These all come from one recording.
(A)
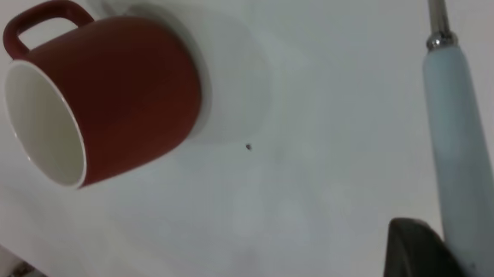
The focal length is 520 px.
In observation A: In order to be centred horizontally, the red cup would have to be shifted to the right.
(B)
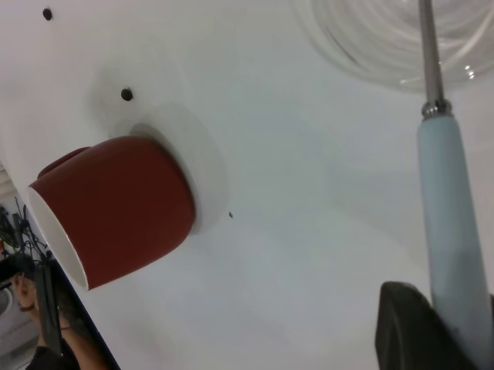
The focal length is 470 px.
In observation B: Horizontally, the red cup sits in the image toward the left.
